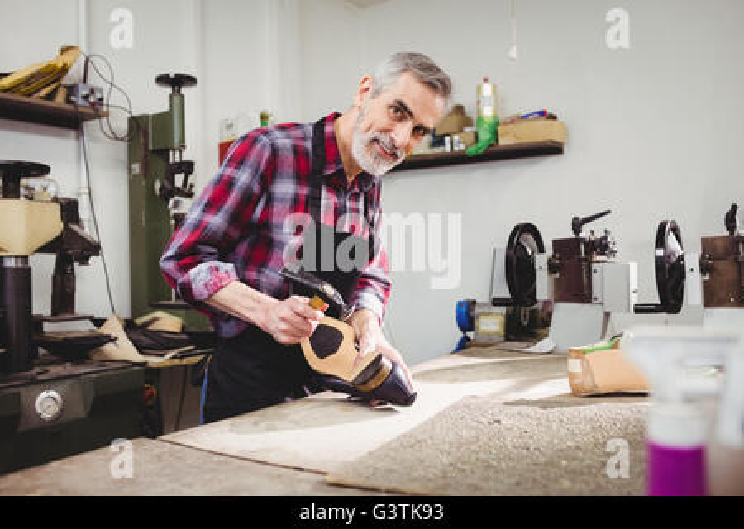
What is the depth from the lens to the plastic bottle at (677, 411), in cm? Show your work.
Edges: (682, 326), (682, 495)
Actual size across the view ≈ 14.9 cm
Apparent size = 495 - 326 = 169 px
Focal length ≈ 590 px
Distance from the camera = focal length × actual size / apparent size = 590 × 14.9 / 169 = 52.0 cm
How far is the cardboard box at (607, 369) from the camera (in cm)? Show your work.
Edges: (568, 378), (645, 378)
Actual size across the view ≈ 18.6 cm
Apparent size = 645 - 568 = 77 px
Distance from the camera = focal length × actual size / apparent size = 590 × 18.6 / 77 = 142.5 cm
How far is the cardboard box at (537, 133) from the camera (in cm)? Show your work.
Edges: (497, 133), (568, 131)
Actual size across the view ≈ 38.9 cm
Apparent size = √((568 - 497)² + (133 - 131)²) = 71 px
Distance from the camera = focal length × actual size / apparent size = 590 × 38.9 / 71 = 323.3 cm
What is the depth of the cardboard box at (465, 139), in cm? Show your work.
Edges: (453, 140), (475, 140)
Actual size across the view ≈ 12.7 cm
Apparent size = 475 - 453 = 22 px
Distance from the camera = focal length × actual size / apparent size = 590 × 12.7 / 22 = 340.6 cm
